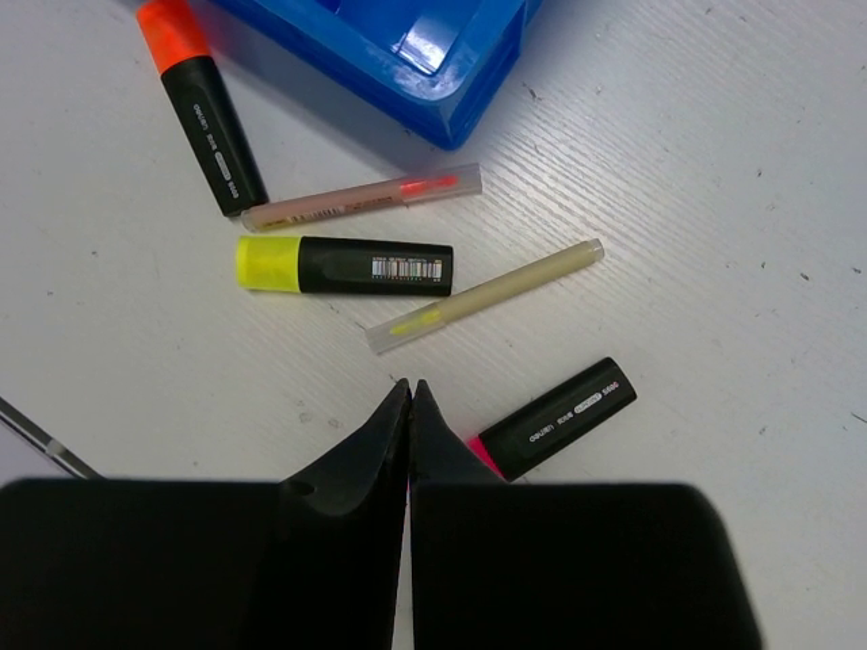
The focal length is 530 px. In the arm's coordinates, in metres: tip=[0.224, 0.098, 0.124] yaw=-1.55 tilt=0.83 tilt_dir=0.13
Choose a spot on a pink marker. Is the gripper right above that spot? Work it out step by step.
Pink marker: at (556, 416)
Going straight down, the gripper lands at: (447, 352)
Error right in the picture ≈ 0.051 m
Error up in the picture ≈ -0.027 m
Picture right, in the arm's axes = (cos(yaw), sin(yaw)) = (cos(-1.55), sin(-1.55)) = (0.021, -1.000)
Picture up, in the arm's axes = (-sin(yaw), cos(yaw)) = (1.000, 0.021)
Move = error right * picture right + error up * picture up = 0.051 * (0.021, -1.000) + (-0.027) * (1.000, 0.021) = (-0.026, -0.052) m
New position = tip + move = (0.224, 0.098) + (-0.026, -0.052) = (0.198, 0.046) m
Length of the move = sqrt((-0.026)^2 + (-0.052)^2) = 0.058 m
Lined up (within 0.02 m)? 0.058 >= 0.02, so no
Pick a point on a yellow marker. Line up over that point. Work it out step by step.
Yellow marker: at (344, 266)
Going straight down, the gripper lands at: (447, 352)
Error right in the picture ≈ -0.048 m
Error up in the picture ≈ 0.042 m
Picture right, in the arm's axes = (cos(yaw), sin(yaw)) = (cos(-1.55), sin(-1.55)) = (0.021, -1.000)
Picture up, in the arm's axes = (-sin(yaw), cos(yaw)) = (1.000, 0.021)
Move = error right * picture right + error up * picture up = -0.048 * (0.021, -1.000) + 0.042 * (1.000, 0.021) = (0.041, 0.049) m
New position = tip + move = (0.224, 0.098) + (0.041, 0.049) = (0.265, 0.147) m
Length of the move = sqrt(0.041^2 + 0.049^2) = 0.064 m
Lined up before the move (within 0.02 m)? 0.064 >= 0.02, so no
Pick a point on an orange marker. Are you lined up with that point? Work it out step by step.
Orange marker: at (203, 107)
Going straight down, the gripper lands at: (447, 352)
Error right in the picture ≈ -0.118 m
Error up in the picture ≈ 0.117 m
Picture right, in the arm's axes = (cos(yaw), sin(yaw)) = (cos(-1.55), sin(-1.55)) = (0.021, -1.000)
Picture up, in the arm's axes = (-sin(yaw), cos(yaw)) = (1.000, 0.021)
Move = error right * picture right + error up * picture up = -0.118 * (0.021, -1.000) + 0.117 * (1.000, 0.021) = (0.115, 0.120) m
New position = tip + move = (0.224, 0.098) + (0.115, 0.120) = (0.339, 0.218) m
Length of the move = sqrt(0.115^2 + 0.120^2) = 0.166 m
Lined up (within 0.02 m)? 0.166 >= 0.02, so no
